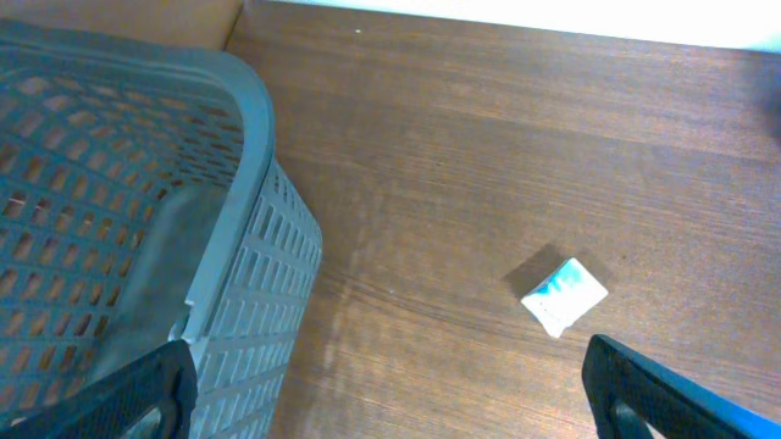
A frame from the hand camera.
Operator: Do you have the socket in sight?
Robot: no
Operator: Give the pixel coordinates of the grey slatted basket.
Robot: x=122, y=183
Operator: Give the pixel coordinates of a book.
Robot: not in this picture
